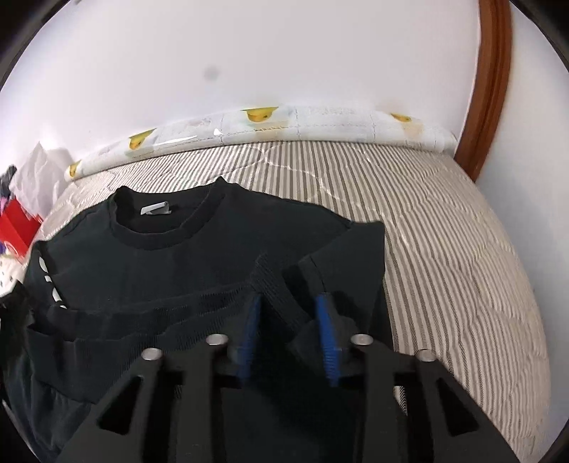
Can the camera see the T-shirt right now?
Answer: Yes
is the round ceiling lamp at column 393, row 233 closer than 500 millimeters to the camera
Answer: Can't see any round ceiling lamp
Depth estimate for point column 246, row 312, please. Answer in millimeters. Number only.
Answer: 94
